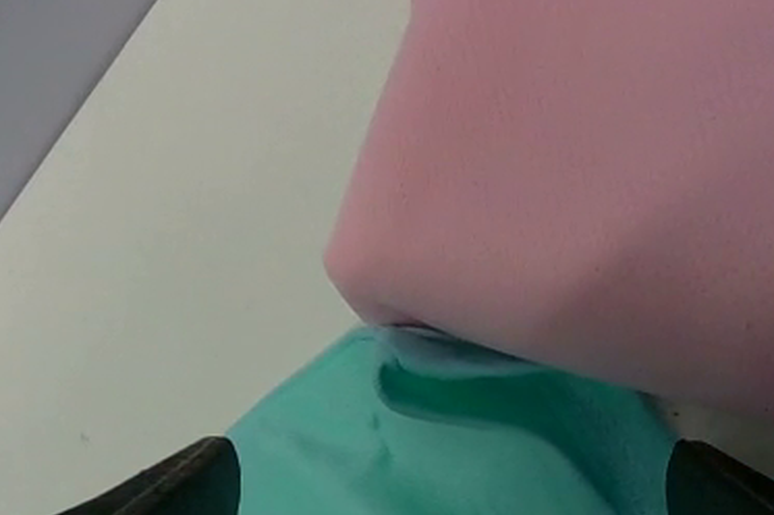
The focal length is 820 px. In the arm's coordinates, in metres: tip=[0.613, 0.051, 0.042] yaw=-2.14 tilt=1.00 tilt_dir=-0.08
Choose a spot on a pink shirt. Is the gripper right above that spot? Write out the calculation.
Pink shirt: at (727, 117)
Where the gripper would land: (504, 430)
Error right in the picture ≈ 0.056 m
Error up in the picture ≈ 0.050 m
Picture right, in the arm's axes = (cos(yaw), sin(yaw)) = (cos(-2.14), sin(-2.14)) = (-0.539, -0.842)
Picture up, in the arm's axes = (-sin(yaw), cos(yaw)) = (0.842, -0.539)
Move = error right * picture right + error up * picture up = 0.056 * (-0.539, -0.842) + 0.050 * (0.842, -0.539) = (0.012, -0.074) m
New position = tip + move = (0.613, 0.051) + (0.012, -0.074) = (0.625, -0.023) m
Length of the move = sqrt(0.012^2 + (-0.074)^2) = 0.075 m
Lined up (within 0.02 m)? 0.075 >= 0.02, so no
